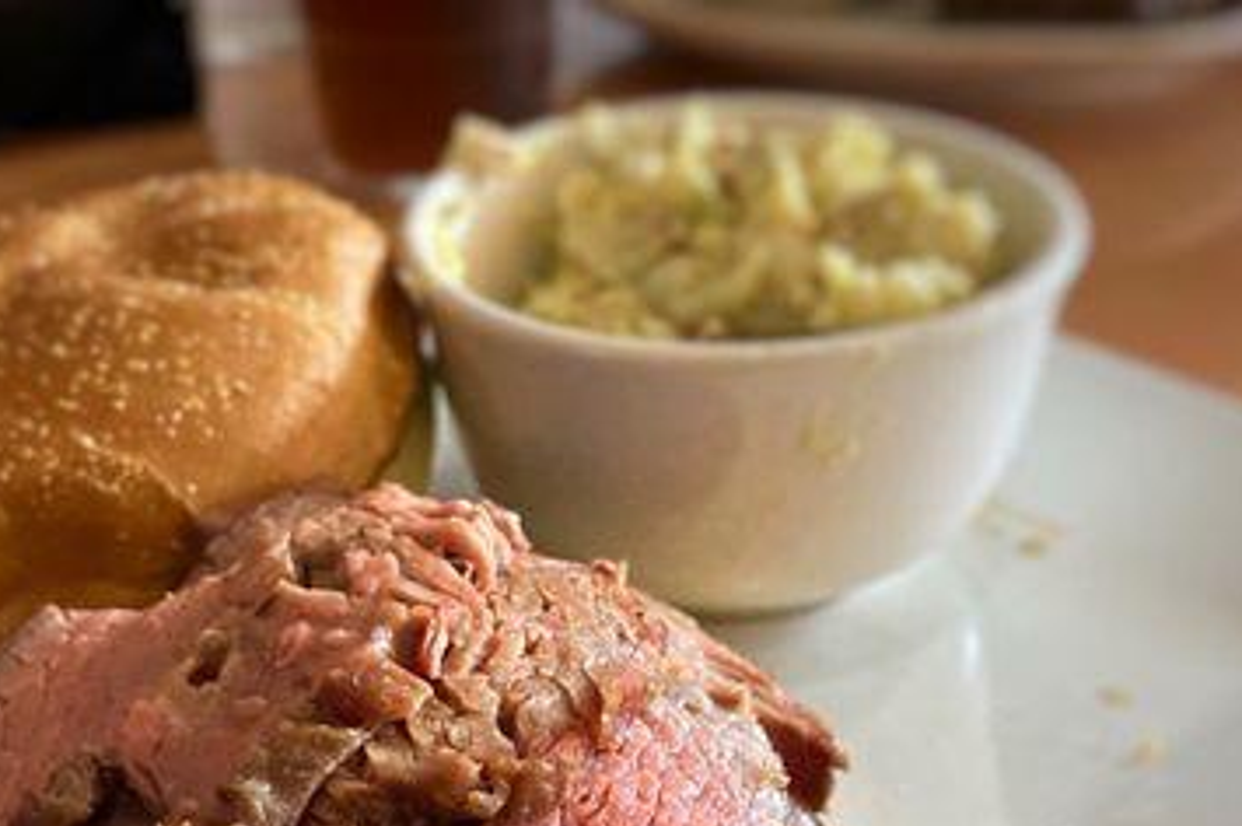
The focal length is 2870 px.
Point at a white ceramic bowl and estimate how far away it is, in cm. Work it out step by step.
Location: (746, 411)
Edge pixels: (453, 397), (1033, 376)
Size in the image = sqrt((1033 - 453)**2 + (397 - 376)**2) = 580 px
True size ~ 9.5 cm
Distance = focal length * true size / size in the image = 2870 * 9.5 / 580 = 47.0 cm
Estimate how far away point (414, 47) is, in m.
0.655
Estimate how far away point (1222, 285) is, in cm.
64.6
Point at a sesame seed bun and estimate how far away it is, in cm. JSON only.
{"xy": [82, 411], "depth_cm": 43.8}
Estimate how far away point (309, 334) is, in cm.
45.5
